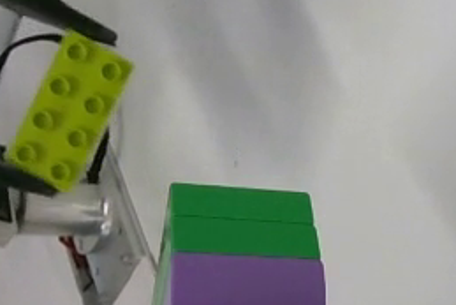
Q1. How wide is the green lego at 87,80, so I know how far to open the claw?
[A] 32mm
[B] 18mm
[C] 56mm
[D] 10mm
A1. [A] 32mm

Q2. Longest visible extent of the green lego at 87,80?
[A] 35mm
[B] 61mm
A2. [B] 61mm

